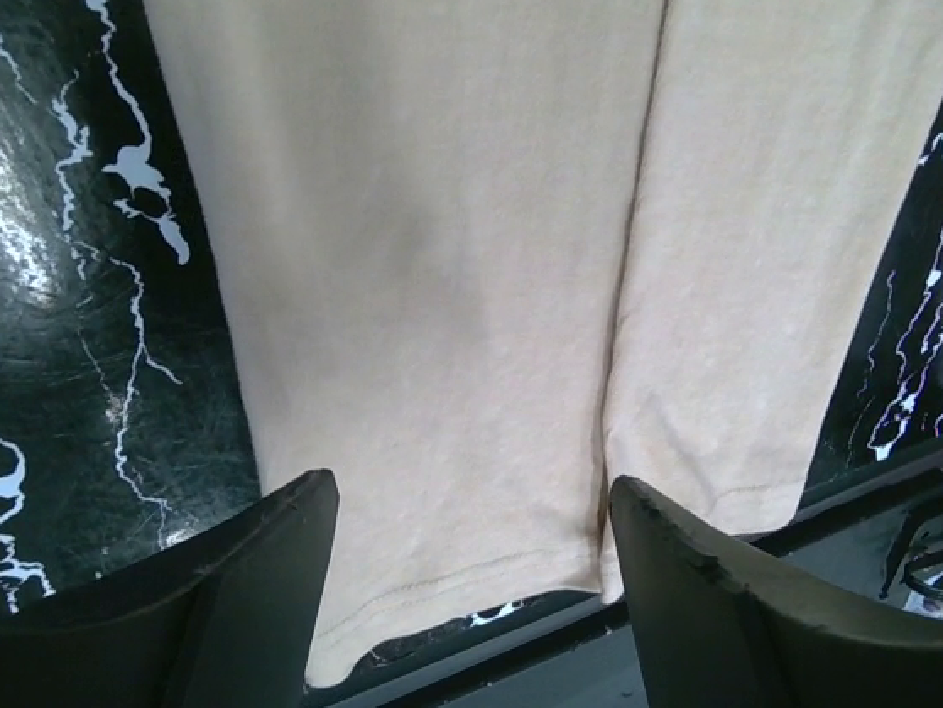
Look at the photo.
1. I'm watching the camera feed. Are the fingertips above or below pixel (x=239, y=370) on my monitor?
below
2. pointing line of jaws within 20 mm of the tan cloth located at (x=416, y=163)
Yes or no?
no
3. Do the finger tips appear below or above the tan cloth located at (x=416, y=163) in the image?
below
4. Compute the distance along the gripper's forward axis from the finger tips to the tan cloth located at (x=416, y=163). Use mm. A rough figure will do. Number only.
65
